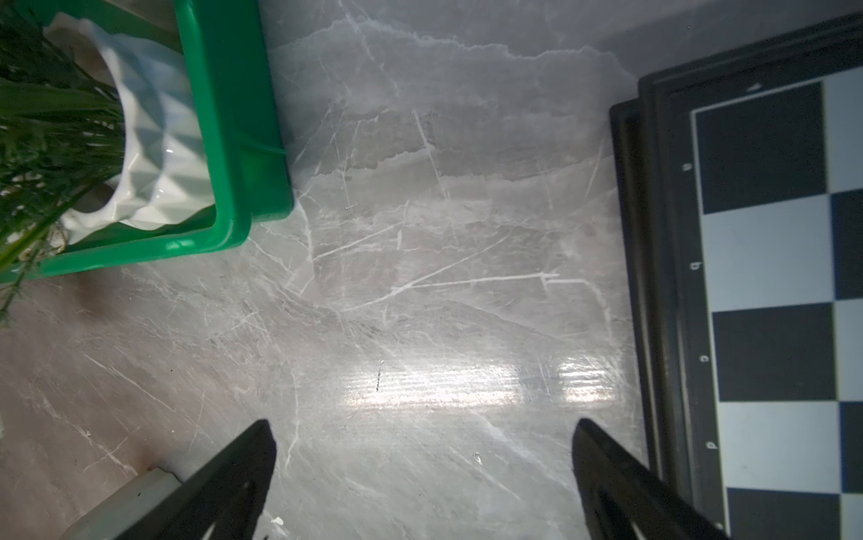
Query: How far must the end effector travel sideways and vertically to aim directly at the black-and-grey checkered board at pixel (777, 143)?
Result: That's 4.8 in to the right and 3.0 in up.
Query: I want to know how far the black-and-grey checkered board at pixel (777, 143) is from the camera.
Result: It's about 4.1 in away.
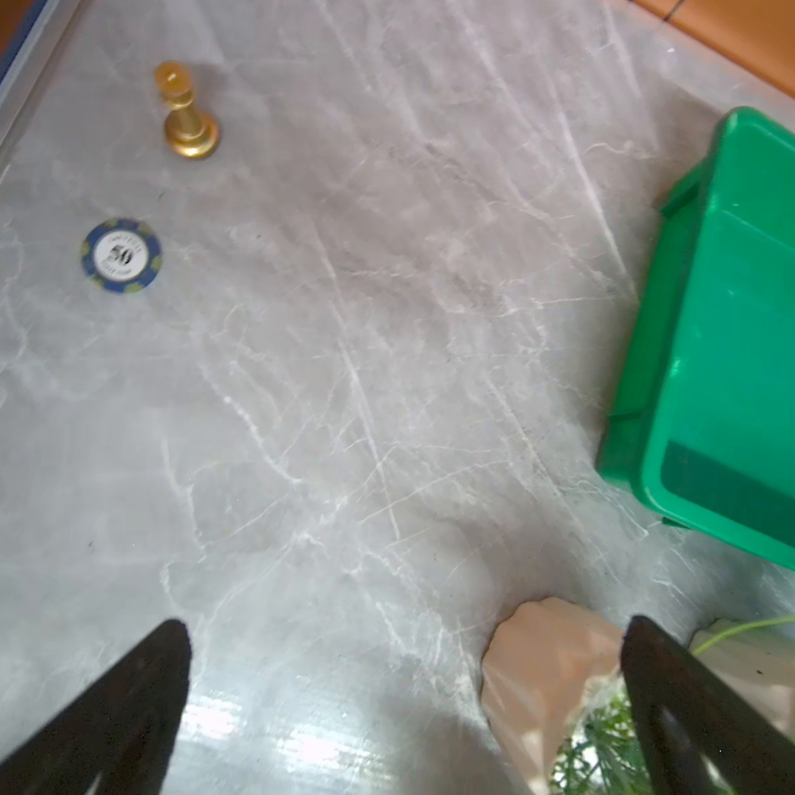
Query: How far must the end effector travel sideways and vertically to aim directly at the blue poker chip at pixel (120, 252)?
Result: That's 6.4 in to the left and 1.6 in up.
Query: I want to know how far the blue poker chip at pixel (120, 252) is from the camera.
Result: It's about 9.9 in away.
